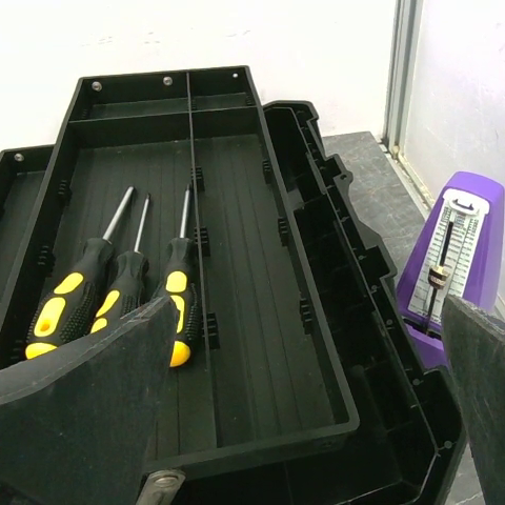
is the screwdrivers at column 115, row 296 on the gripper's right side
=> Nope.
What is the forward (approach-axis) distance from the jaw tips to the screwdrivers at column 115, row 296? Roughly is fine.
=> Around 0.05 metres forward.
